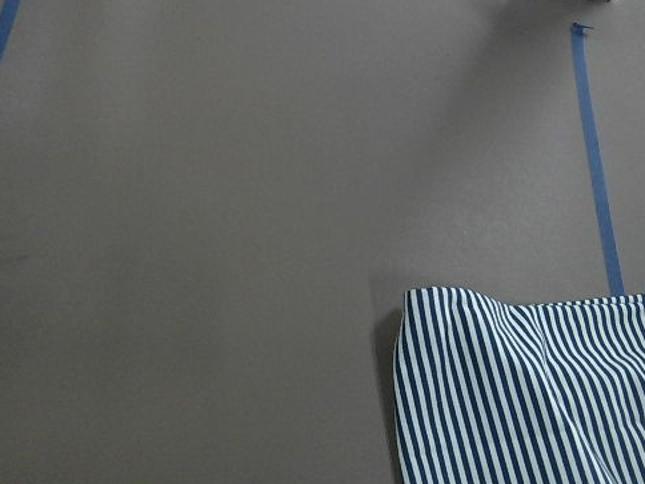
depth reading for the point at [597, 432]: 34.3 centimetres
depth reading for the point at [323, 42]: 43.0 centimetres
depth reading for the point at [181, 236]: 36.1 centimetres
depth reading for the point at [363, 402]: 33.7 centimetres
depth reading for the point at [145, 35]: 41.2 centimetres
depth reading for the point at [480, 448]: 33.1 centimetres
